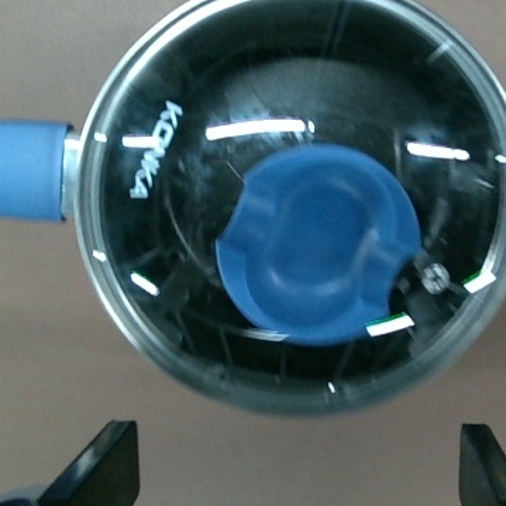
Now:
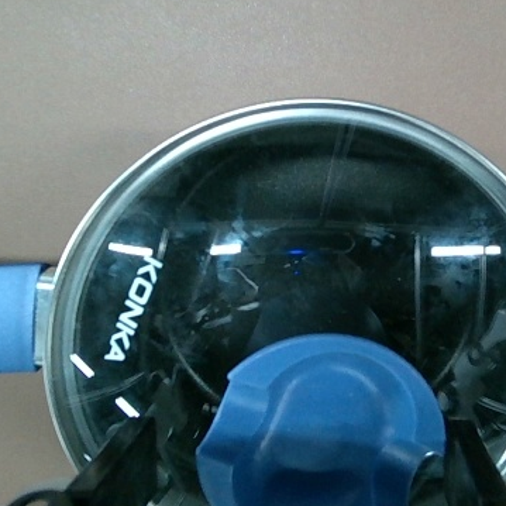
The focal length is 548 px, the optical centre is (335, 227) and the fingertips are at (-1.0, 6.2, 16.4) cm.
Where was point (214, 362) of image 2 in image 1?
[226, 197]
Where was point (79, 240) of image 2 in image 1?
[105, 95]
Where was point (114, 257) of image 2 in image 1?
[137, 110]
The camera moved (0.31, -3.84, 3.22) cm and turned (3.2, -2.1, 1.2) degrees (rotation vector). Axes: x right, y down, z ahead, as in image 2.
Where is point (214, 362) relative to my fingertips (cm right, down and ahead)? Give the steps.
In image 1: (226, 197)
Lens distortion: small
Corrected for the turn = (226, 197) rotated by (-3.2, 2.1, -1.2) degrees = (247, 230)
Parallax in y = 230 - 362 = -132 px
Pixels from centre = 230 - 227 = 3 px
Depth = (focal length × move down - pixels from centre × move ahead) / parallax = (548 × (-3.84) - 3 × 3.22) / (-132) = (-2104.32 - 9.66) / (-132) = -2113.98 / (-132) = 16.0 cm
Right of the camera = (x - centre x) × depth / focal length = (214 - 335) × 16.0 / 548 = -3.5 cm
Down from the camera = (y - centre y) × depth / focal length = (362 - 227) × 16.0 / 548 = 3.9 cm
From the fingertips = (right, down, depth) - fingertips = (-3.5, 3.9, 16.0) - (-1.0, 6.2, 16.4) = (-2.5, -2.3, -0.4) cm
Between the fingers? no
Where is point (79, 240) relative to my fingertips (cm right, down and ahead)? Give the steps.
In image 1: (105, 95)
Lens distortion: small
Corrected for the turn = (105, 95) rotated by (-3.2, 2.1, -1.2) degrees = (128, 133)
Parallax in y = 133 - 240 = -107 px
Pixels from centre = 133 - 227 = -94 px
Depth = (focal length × move down - pixels from centre × move ahead) / parallax = (548 × (-3.84) - (-94) × 3.22) / (-107) = (-2104.32 - (-302.68)) / (-107) = -1801.64 / (-107) = 16.8 cm
Right of the camera = (x - centre x) × depth / focal length = (79 - 335) × 16.8 / 548 = -7.8 cm
Down from the camera = (y - centre y) × depth / focal length = (240 - 227) × 16.8 / 548 = 0.4 cm
From the fingertips = (right, down, depth) - fingertips = (-7.8, 0.4, 16.8) - (-1.0, 6.2, 16.4) = (-6.8, -5.8, 0.4) cm
Between the fingers? no
